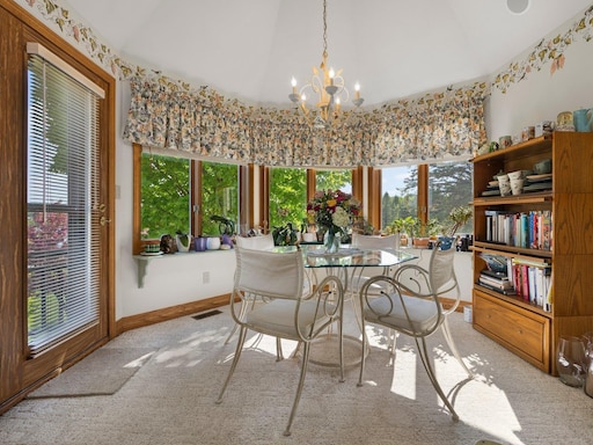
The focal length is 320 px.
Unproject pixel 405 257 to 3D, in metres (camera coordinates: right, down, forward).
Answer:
(0.80, 0.25, 2.22)

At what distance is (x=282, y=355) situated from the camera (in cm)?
250

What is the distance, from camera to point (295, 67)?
3.90 metres

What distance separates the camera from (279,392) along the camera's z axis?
2.00m

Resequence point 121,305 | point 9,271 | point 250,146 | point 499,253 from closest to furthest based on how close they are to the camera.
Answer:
point 9,271 → point 499,253 → point 121,305 → point 250,146

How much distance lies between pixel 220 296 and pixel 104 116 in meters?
2.20

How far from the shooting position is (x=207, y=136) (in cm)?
369

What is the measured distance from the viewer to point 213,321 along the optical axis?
11.0ft

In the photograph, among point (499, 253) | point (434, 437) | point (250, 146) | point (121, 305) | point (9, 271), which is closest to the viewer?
point (434, 437)

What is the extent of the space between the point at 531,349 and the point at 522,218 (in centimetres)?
99

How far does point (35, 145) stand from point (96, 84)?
0.91 metres

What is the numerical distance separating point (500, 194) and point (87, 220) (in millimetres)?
3414

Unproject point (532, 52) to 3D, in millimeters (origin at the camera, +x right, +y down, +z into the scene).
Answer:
(2112, -1520, 2611)

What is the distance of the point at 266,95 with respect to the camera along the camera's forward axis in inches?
164

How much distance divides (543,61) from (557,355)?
92.4 inches

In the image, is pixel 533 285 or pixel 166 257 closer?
pixel 533 285

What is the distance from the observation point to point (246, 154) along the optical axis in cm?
404

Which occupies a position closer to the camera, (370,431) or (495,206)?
(370,431)

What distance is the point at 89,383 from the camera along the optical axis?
2235 mm

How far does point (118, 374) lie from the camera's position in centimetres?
233

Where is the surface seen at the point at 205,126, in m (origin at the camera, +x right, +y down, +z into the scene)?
(-1.01, -1.09, 3.69)

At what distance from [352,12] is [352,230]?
2415 mm

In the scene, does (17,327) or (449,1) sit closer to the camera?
(17,327)
